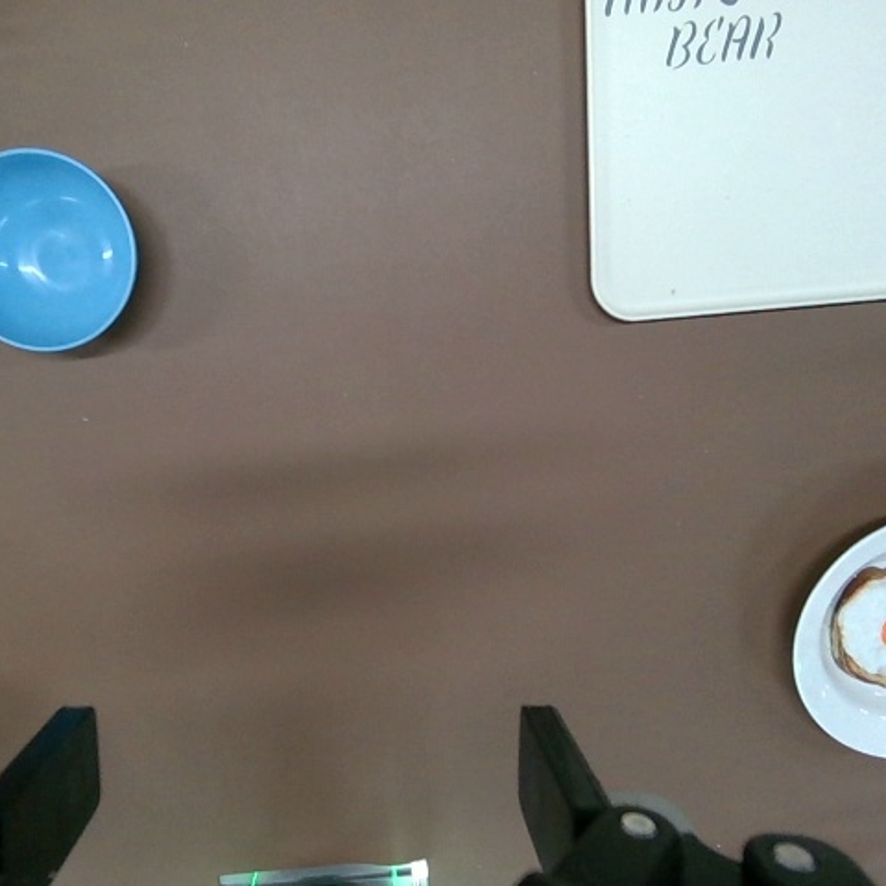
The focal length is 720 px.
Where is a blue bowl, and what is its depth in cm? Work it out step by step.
Pixel: (37, 248)
Opposite edges: (36, 148), (36, 349)
Span in pixels = 349 - 148 = 201 px
True span ≈ 13.6 cm
Distance = focal length · true span / span in pixels = 720 · 13.6 / 201 = 48.7 cm
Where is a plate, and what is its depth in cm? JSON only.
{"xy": [877, 720], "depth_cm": 60.6}
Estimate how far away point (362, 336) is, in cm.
55.3
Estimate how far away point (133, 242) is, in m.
0.492
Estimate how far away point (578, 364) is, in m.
0.561
